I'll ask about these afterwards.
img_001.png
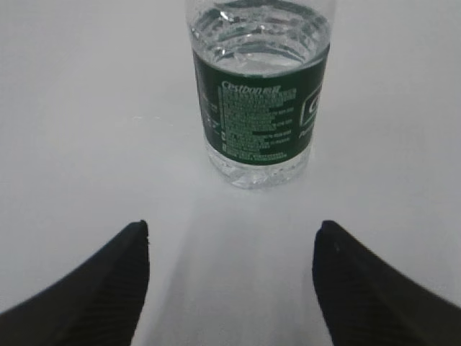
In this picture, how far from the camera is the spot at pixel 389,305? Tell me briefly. About 2.7 inches from the camera.
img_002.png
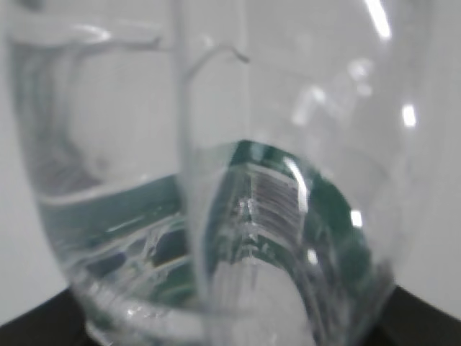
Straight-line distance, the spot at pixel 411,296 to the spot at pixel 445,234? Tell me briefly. About 9.7 inches.
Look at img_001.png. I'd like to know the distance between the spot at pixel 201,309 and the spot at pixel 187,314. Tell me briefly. It comes to 0.3 inches.
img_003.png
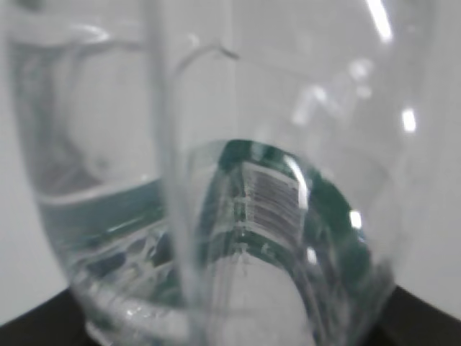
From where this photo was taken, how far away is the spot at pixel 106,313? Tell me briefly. Around 2.9 inches.
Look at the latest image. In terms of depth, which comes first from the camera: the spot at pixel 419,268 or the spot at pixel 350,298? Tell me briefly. The closer one is the spot at pixel 350,298.
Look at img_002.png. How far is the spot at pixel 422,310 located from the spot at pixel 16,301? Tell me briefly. Estimated: 11.7 inches.
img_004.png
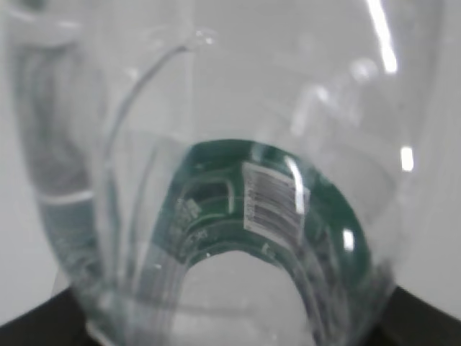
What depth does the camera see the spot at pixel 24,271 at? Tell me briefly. 13.9 inches, roughly.
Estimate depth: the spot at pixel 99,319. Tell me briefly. About 2.8 inches.
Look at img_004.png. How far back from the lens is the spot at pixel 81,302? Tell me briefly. About 2.9 inches.
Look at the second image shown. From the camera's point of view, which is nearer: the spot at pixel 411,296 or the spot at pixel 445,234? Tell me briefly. The nearer one is the spot at pixel 411,296.
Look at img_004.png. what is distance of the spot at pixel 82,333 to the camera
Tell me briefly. It's roughly 2.4 inches from the lens.
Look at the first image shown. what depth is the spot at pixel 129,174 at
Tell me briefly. It's about 8.2 inches away.
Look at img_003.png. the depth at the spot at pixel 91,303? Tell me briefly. I'd estimate 2.9 inches.
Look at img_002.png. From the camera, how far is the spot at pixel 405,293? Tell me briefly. I'd estimate 2.9 inches.
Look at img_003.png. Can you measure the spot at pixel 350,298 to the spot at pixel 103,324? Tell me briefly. About 2.0 inches, straight-line.
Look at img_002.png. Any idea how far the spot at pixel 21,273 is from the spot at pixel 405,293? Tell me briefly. approx 11.6 inches
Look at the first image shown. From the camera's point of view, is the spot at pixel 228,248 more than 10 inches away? No.
